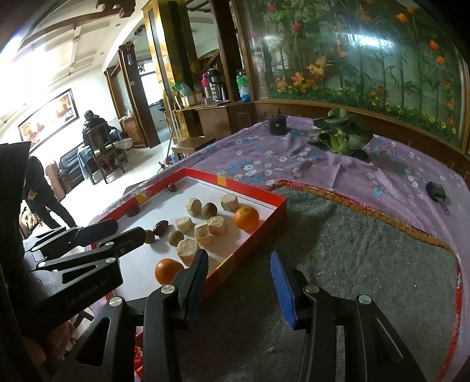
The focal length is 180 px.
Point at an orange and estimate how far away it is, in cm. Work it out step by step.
Pixel: (247, 217)
Edge pixels: (233, 218), (259, 218)
Apparent size = 259 - 233 = 26 px
True size ≈ 3.4 cm
Distance from the camera = focal length · true size / apparent size = 180 · 3.4 / 26 = 23.5 cm
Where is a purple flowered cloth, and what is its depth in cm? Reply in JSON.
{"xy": [390, 183], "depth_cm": 26.9}
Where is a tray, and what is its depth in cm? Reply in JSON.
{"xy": [132, 269], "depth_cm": 21.4}
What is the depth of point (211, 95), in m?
1.606
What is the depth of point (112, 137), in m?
2.434
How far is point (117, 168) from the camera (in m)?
2.843
